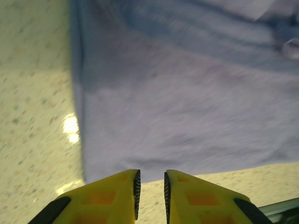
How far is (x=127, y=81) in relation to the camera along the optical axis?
0.144 metres

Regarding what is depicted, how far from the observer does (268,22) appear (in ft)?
0.496

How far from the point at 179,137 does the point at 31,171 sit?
0.138 m

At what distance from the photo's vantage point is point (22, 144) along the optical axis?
0.145m

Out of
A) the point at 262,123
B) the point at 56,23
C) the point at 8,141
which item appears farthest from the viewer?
the point at 262,123

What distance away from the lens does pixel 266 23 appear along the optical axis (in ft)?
0.496

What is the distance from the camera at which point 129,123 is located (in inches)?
6.34

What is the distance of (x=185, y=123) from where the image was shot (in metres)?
0.177

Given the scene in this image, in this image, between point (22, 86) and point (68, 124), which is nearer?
point (22, 86)

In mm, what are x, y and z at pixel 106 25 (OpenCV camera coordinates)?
(-29, -59, 122)

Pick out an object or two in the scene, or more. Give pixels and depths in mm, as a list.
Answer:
- bare table (32, 94): 130 mm
- purple shirt (177, 107): 167 mm

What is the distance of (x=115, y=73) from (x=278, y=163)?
25.0 centimetres

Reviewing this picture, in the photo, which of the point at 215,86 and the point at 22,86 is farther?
the point at 215,86

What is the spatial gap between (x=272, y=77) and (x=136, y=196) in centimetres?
17.7

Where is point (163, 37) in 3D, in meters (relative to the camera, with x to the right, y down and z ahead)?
(0.010, -0.055, 0.135)

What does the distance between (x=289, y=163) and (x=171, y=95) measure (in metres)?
0.228

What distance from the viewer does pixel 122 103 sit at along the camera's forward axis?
0.496 feet

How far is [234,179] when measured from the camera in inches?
9.46
